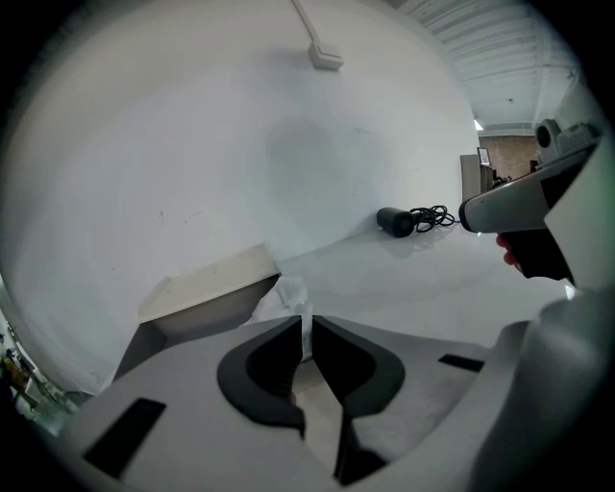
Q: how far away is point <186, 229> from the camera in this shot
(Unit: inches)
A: Approx. 11.3 in.
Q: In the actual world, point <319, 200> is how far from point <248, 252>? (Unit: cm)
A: Approx. 22.8 cm.
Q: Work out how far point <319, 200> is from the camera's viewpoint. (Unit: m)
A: Approx. 0.379 m.
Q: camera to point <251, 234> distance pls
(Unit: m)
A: Approx. 0.345 m.
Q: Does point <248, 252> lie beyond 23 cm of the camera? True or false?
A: True.
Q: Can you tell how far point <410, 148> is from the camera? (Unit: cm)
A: Approx. 44.0 cm.
